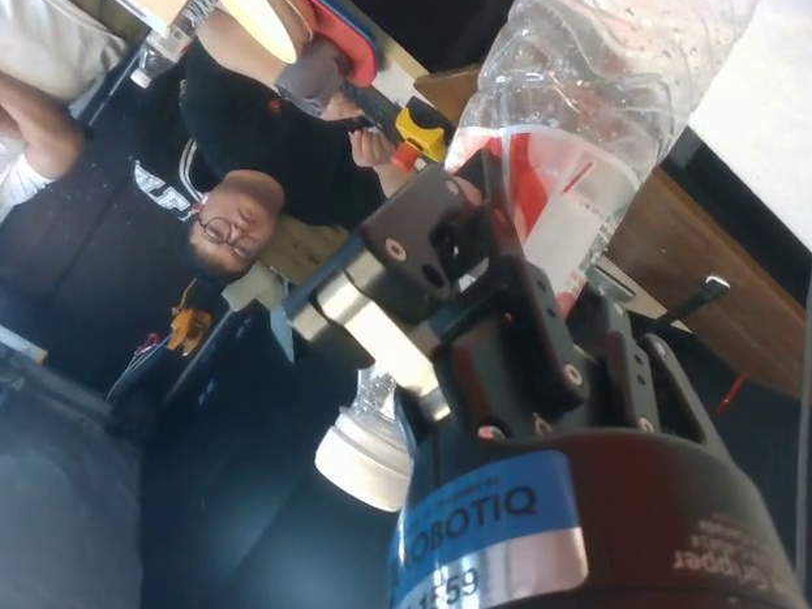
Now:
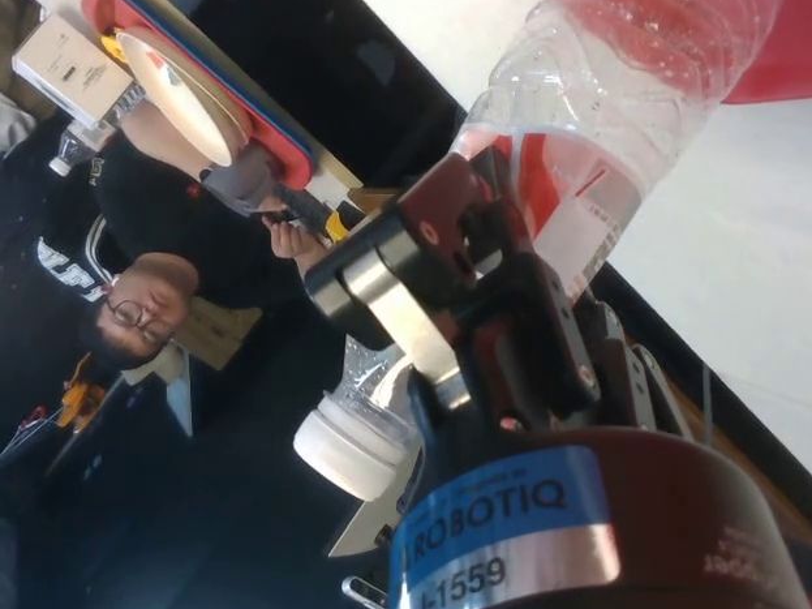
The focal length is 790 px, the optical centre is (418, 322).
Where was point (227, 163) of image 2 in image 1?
[292, 59]
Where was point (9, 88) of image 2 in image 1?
[99, 9]
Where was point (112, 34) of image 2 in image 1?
out of view
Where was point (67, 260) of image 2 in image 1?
[163, 183]
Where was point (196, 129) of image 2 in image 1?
[262, 26]
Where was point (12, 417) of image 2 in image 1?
[133, 347]
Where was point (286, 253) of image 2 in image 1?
[367, 162]
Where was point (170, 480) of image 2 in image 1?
[274, 402]
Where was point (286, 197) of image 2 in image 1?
[358, 99]
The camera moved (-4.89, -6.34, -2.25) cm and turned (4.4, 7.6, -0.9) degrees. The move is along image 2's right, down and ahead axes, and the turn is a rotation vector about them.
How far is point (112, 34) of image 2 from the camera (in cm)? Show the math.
Same point in image 1: out of view, so can't triangulate
Estimated depth: about 116.7 cm
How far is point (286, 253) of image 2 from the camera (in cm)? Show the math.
Same point in image 1: (367, 162)
Lens distortion: small
With the camera's turn undone = (367, 162) rotated by (-4.4, -7.6, 0.9) degrees = (264, 221)
Parallax in y = 221 - 253 = -32 px
Pixels from centre = 221 - 322 = -101 px
Depth = (focal length * move down - pixels from centre * move ahead) / parallax = (790 * (-6.34) - (-101) * (-2.25)) / (-32) = (-5008.6 - 227.25) / (-32) = -5235.85 / (-32) = 163.6 cm
